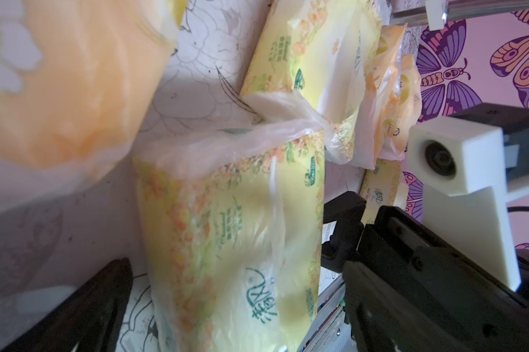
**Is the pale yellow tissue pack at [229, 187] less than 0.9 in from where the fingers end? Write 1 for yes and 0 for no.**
0

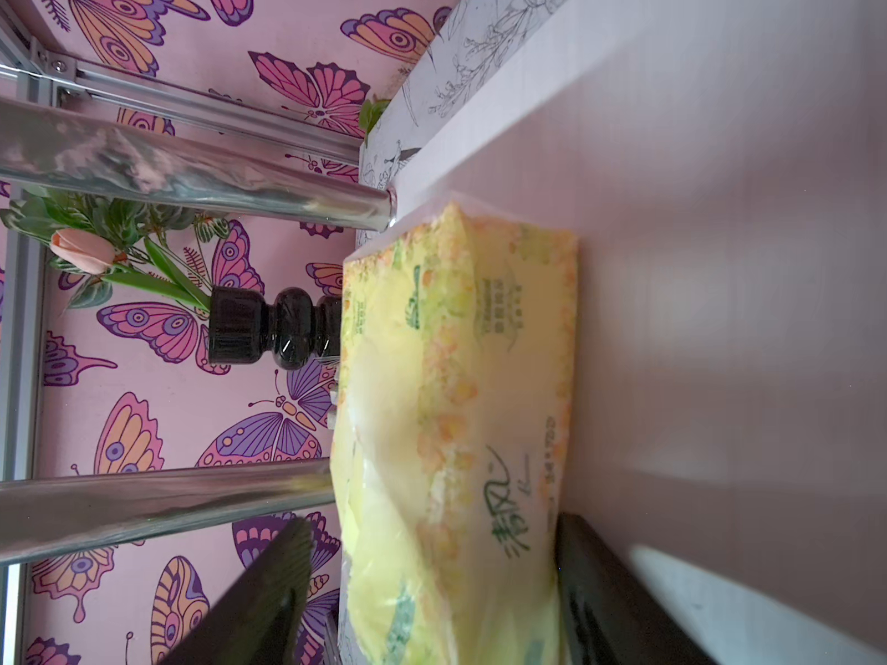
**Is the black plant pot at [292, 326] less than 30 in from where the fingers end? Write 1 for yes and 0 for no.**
1

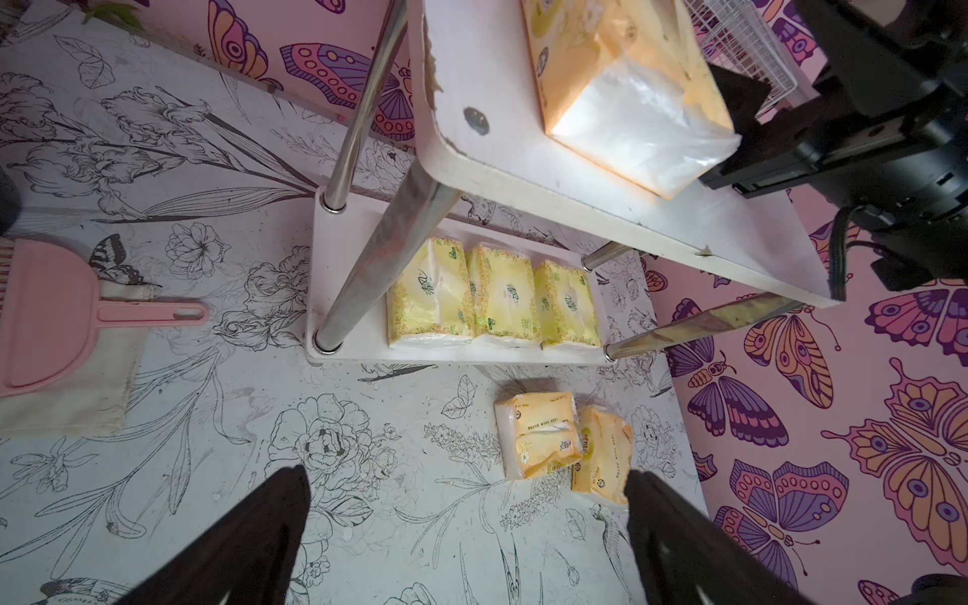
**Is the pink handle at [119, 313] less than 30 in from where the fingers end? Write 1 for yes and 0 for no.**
1

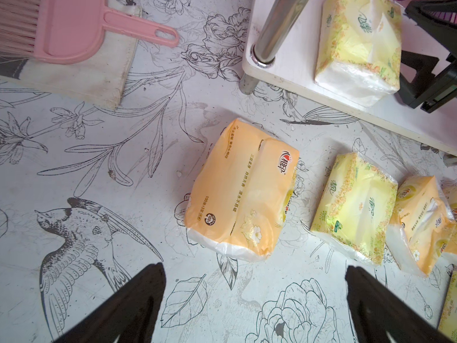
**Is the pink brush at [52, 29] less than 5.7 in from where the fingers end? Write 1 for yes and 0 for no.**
0

